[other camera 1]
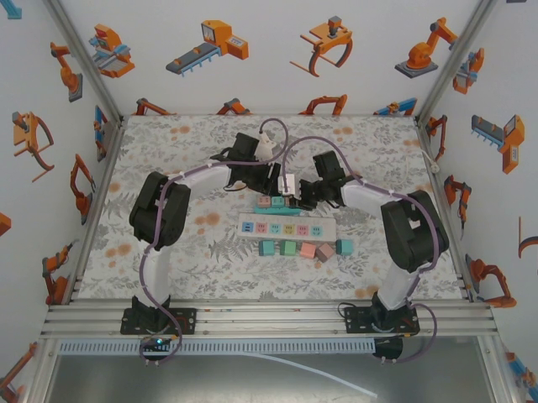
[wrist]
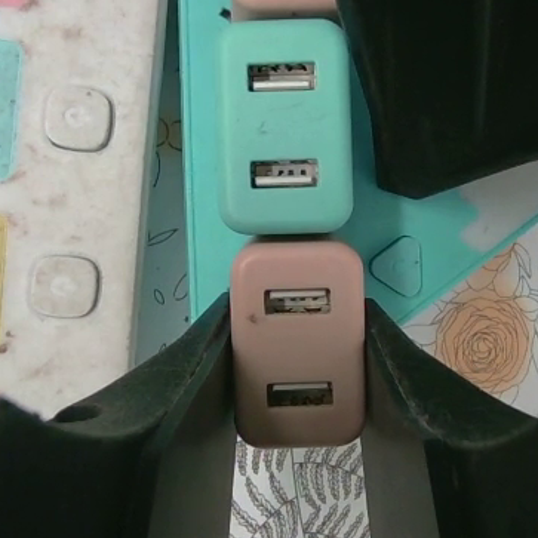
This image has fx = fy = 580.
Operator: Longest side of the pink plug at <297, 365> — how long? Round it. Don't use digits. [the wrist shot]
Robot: Four centimetres.
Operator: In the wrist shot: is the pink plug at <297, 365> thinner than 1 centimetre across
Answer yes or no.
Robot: No.
